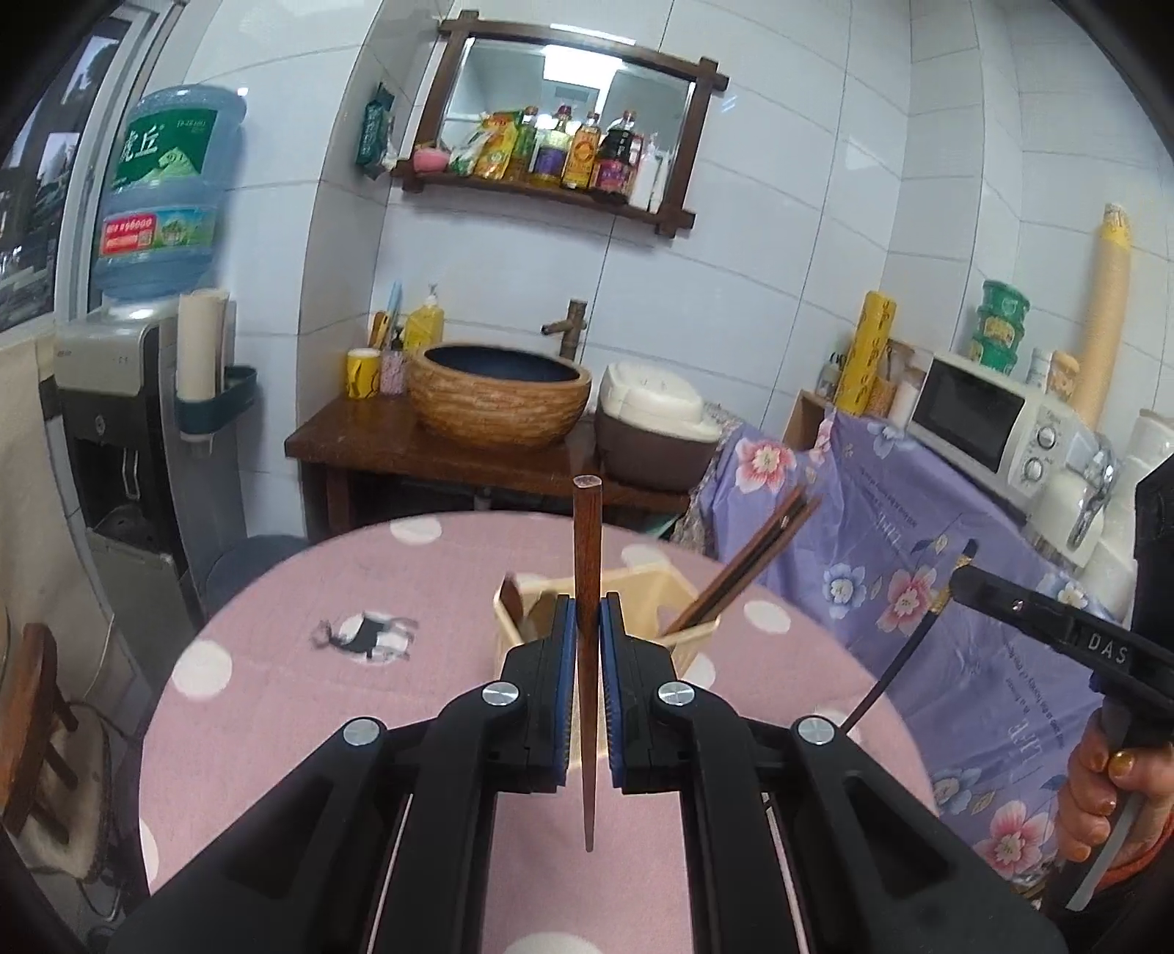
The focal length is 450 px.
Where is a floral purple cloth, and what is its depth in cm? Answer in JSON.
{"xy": [917, 558], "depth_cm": 73.5}
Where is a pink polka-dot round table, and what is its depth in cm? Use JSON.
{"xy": [293, 660], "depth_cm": 32.5}
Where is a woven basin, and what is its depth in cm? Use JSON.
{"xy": [498, 395], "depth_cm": 74.3}
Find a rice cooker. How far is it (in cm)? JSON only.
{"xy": [653, 425], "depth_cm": 74.3}
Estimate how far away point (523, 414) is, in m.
0.773
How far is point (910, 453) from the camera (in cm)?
82.5
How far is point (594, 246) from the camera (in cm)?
101.9
